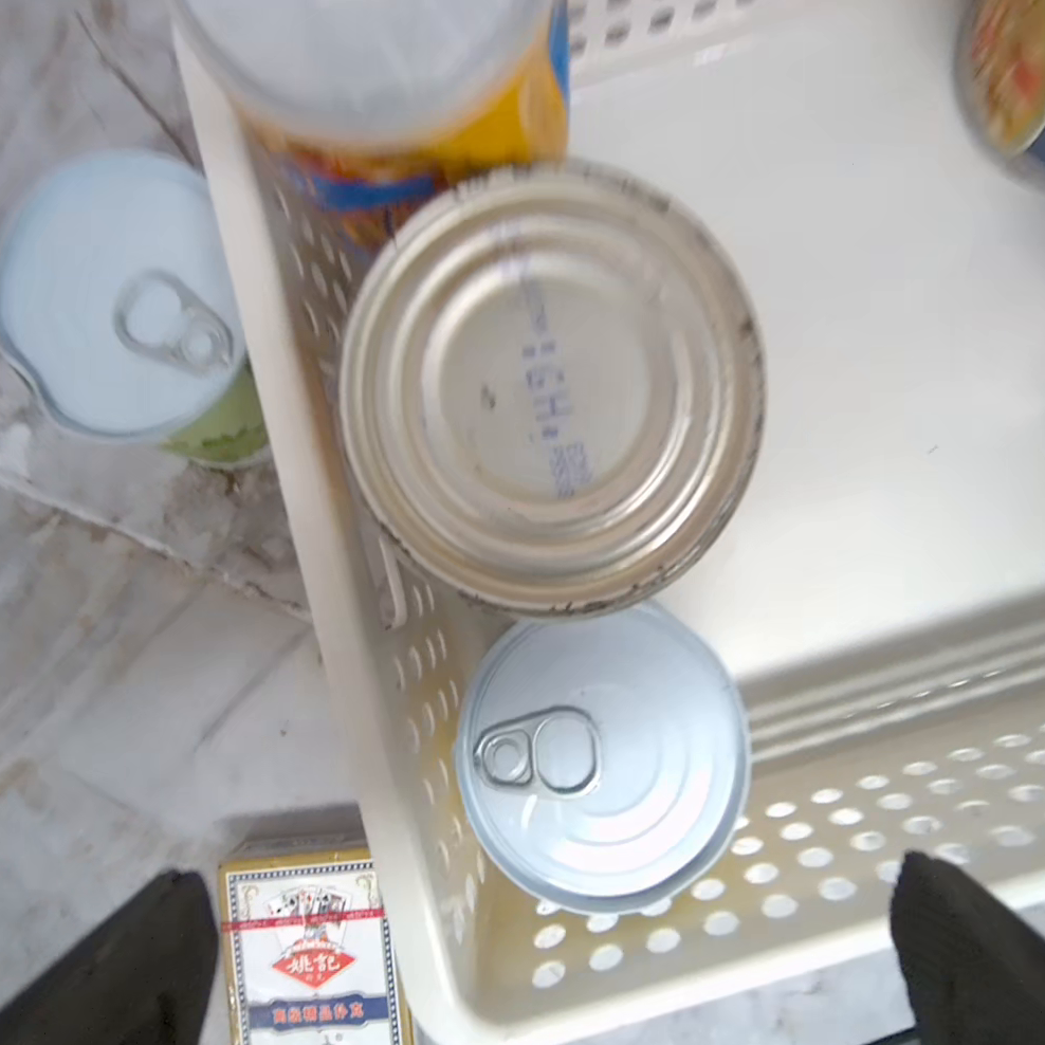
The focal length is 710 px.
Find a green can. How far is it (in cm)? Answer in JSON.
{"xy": [111, 301], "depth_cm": 19.4}
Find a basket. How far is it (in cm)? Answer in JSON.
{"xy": [979, 785], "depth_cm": 20.1}
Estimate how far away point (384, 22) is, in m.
0.108
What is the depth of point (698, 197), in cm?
24.9
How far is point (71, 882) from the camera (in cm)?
24.7
